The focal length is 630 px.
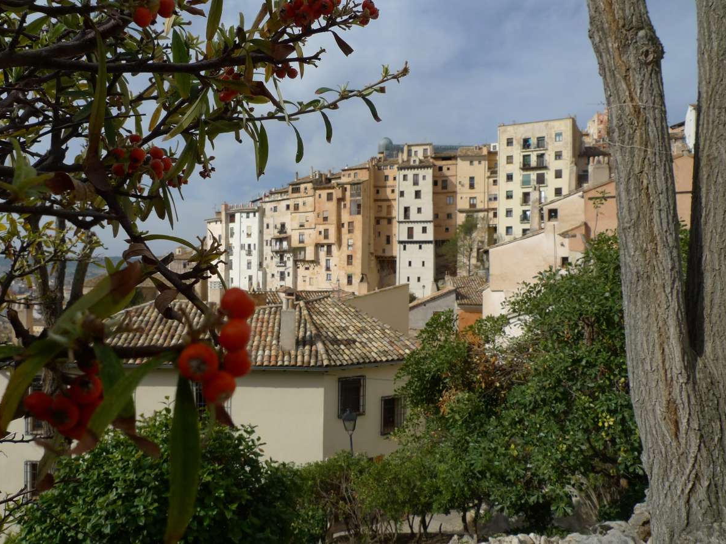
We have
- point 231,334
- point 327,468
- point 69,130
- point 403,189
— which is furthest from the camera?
point 403,189

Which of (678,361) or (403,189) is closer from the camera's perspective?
(678,361)

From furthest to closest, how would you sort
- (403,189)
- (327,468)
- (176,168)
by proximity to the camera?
1. (403,189)
2. (327,468)
3. (176,168)

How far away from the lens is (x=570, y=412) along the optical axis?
6.81 m

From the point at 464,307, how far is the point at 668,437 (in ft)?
87.5

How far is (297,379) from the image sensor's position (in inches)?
602

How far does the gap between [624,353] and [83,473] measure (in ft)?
17.5

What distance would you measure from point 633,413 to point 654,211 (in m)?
3.01

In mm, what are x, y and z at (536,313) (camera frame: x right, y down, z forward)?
(2152, 516, 7868)

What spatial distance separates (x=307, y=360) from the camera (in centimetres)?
1512

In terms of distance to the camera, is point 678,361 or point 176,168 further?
point 678,361

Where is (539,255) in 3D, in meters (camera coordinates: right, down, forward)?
(4.54, -0.42, 16.27)

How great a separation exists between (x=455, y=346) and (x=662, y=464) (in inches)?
168

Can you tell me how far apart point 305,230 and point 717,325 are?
71.4m

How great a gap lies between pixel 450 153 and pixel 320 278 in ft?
69.4

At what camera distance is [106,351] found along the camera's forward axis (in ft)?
2.13

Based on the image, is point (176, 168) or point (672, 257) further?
point (672, 257)

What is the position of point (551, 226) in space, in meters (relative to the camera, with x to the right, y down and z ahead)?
(4.75, -1.15, 15.91)

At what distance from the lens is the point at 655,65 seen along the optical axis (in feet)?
13.6

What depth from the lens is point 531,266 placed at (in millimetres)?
16596

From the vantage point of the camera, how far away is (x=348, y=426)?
1260 centimetres

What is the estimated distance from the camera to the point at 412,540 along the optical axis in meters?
11.3

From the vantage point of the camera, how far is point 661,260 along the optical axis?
4.04 meters
